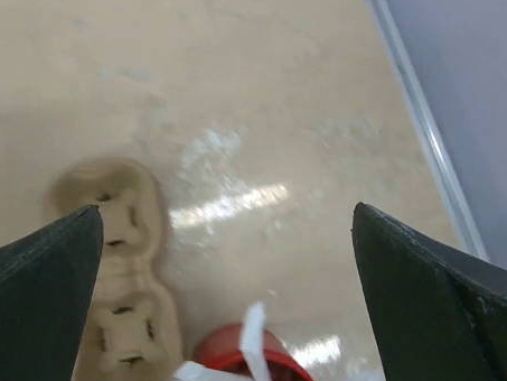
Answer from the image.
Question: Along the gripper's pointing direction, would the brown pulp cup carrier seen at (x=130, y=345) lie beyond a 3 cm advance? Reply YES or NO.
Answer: YES

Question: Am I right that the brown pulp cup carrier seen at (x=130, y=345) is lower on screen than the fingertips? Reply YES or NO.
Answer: YES

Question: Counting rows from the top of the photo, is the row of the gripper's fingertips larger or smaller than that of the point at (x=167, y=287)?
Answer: smaller

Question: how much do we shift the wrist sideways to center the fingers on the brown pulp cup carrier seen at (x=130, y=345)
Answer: left 9.2 cm

